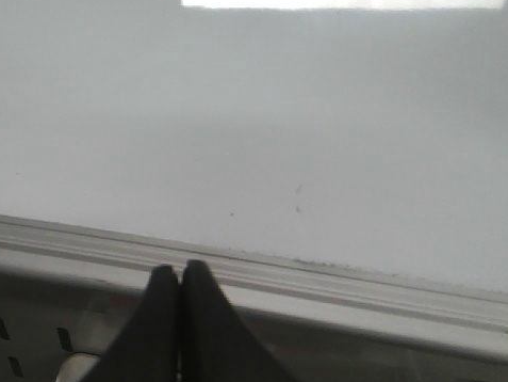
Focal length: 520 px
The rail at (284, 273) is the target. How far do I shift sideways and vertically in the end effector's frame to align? Right: 4 centimeters / down: 4 centimeters.
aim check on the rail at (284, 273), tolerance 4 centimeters No.
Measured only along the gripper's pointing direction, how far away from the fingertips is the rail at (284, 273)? 7 centimeters.
